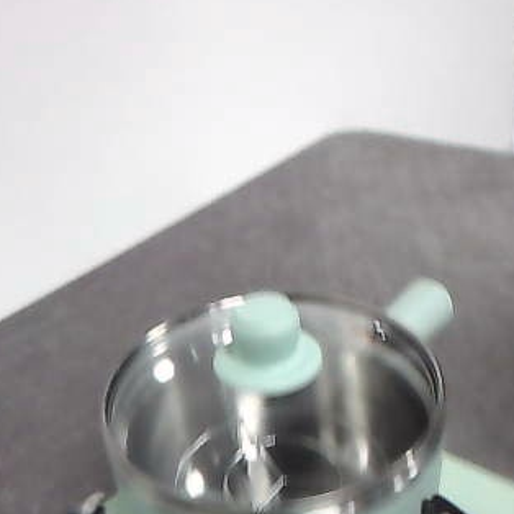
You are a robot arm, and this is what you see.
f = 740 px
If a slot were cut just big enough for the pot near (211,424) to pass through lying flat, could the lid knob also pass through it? Yes.
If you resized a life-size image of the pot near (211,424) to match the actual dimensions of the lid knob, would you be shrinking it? Yes.
